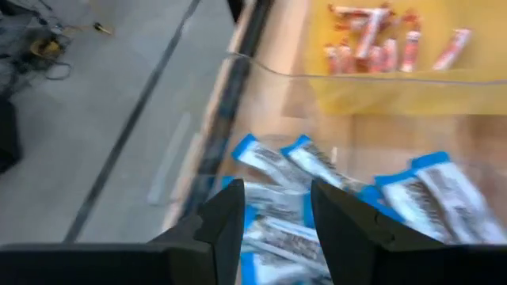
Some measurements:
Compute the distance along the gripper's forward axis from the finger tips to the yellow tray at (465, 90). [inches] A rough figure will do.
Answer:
Around 4 in forward.
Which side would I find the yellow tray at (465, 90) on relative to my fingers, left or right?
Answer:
Going by the photo, right.
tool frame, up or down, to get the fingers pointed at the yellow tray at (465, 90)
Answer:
Shift up.
